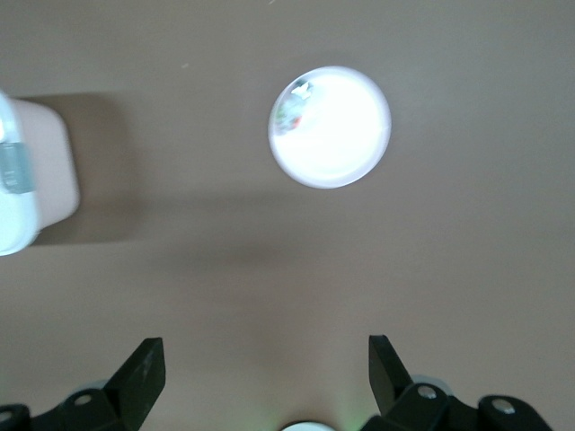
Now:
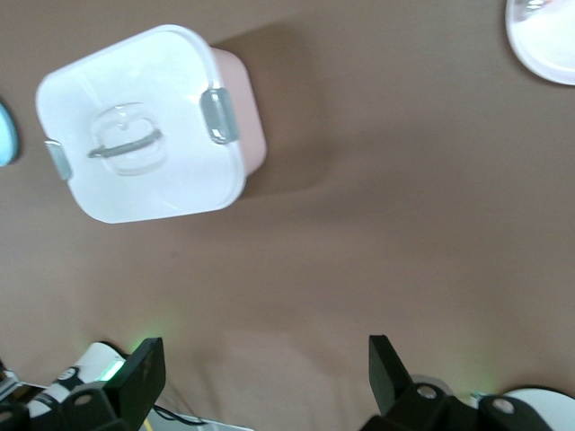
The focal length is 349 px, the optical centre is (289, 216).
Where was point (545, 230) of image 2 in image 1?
[304, 290]
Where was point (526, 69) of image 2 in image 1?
[287, 168]
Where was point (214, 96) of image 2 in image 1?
[8, 149]
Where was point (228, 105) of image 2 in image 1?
[26, 159]
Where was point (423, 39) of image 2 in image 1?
[217, 133]
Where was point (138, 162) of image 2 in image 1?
out of view
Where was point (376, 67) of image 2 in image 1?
[181, 147]
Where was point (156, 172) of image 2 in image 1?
out of view
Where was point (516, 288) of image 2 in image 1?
[286, 337]
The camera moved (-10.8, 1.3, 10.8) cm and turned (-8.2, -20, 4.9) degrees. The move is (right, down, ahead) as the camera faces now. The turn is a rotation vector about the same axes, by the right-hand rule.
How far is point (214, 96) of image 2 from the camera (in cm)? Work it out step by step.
Same point in image 1: (8, 149)
Lens distortion: small
Without the rotation = (8, 149) rotated by (8.2, 20, -4.9) degrees = (159, 129)
Shift in x = 159 − 214 = -55 px
Pixels from centre = 159 − 289 = -130 px
Depth = (focal length × move right − pixels from centre × move ahead) / shift = (349 × (-10.8) − (-130) × 10.8) / (-55) = (-3769.2 − (-1404)) / (-55) = -2365.2 / (-55) = 43.0 cm
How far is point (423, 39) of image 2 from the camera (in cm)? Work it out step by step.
Same point in image 1: (217, 133)
Lens distortion: small
Without the rotation = (217, 133) rotated by (8.2, 20, -4.9) degrees = (331, 81)
Shift in x = 331 − 423 = -92 px
Pixels from centre = 331 − 289 = 42 px
Depth = (focal length × move right − pixels from centre × move ahead) / shift = (349 × (-10.8) − 42 × 10.8) / (-92) = (-3769.2 − 453.6) / (-92) = -4222.8 / (-92) = 45.9 cm
